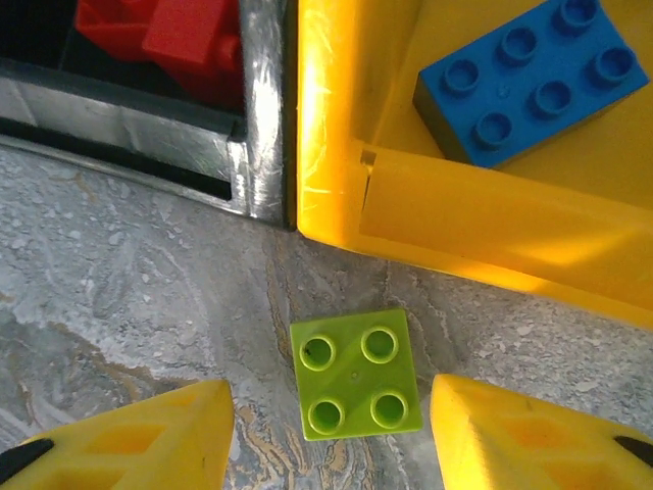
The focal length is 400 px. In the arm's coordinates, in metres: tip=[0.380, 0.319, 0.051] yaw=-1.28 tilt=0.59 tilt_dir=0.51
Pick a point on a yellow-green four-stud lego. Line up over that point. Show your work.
Yellow-green four-stud lego: pixel (355, 386)
Where the gripper would land: (338, 386)
Gap right in the image ≈ 0.004 m
Gap up in the image ≈ 0.000 m
Image right, in the arm's axes = (cos(yaw), sin(yaw)) = (cos(-1.28), sin(-1.28)) = (0.287, -0.958)
Image up, in the arm's axes = (-sin(yaw), cos(yaw)) = (0.958, 0.287)
Move = gap right · image right + gap up · image up = 0.004 · (0.287, -0.958) + 0.000 · (0.958, 0.287) = (0.001, -0.004) m
Goal = tip + move = (0.380, 0.319) + (0.001, -0.004) = (0.381, 0.315) m
Distance to move = √(0.001² + (-0.004)²) = 0.004 m
Already lined up (within 0.02 m)? 0.004 < 0.02, so yes
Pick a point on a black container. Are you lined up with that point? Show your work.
Black container: pixel (122, 123)
Where the gripper would land: (338, 386)
Gap right in the image ≈ -0.048 m
Gap up in the image ≈ 0.066 m
Image right, in the arm's axes = (cos(yaw), sin(yaw)) = (cos(-1.28), sin(-1.28)) = (0.287, -0.958)
Image up, in the arm's axes = (-sin(yaw), cos(yaw)) = (0.958, 0.287)
Move = gap right · image right + gap up · image up = -0.048 · (0.287, -0.958) + 0.066 · (0.958, 0.287) = (0.049, 0.065) m
Goal = tip + move = (0.380, 0.319) + (0.049, 0.065) = (0.429, 0.384) m
Distance to move = √(0.049² + 0.065²) = 0.081 m
Lined up (within 0.02 m)? 0.081 ≥ 0.02, so no
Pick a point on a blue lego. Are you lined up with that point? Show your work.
Blue lego: pixel (531, 87)
Where the gripper would land: (338, 386)
Gap right in the image ≈ 0.052 m
Gap up in the image ≈ 0.075 m
Image right, in the arm's axes = (cos(yaw), sin(yaw)) = (cos(-1.28), sin(-1.28)) = (0.287, -0.958)
Image up, in the arm's axes = (-sin(yaw), cos(yaw)) = (0.958, 0.287)
Move = gap right · image right + gap up · image up = 0.052 · (0.287, -0.958) + 0.075 · (0.958, 0.287) = (0.087, -0.028) m
Goal = tip + move = (0.380, 0.319) + (0.087, -0.028) = (0.467, 0.291) m
Distance to move = √(0.087² + (-0.028)²) = 0.091 m
Lined up (within 0.02 m)? 0.091 ≥ 0.02, so no
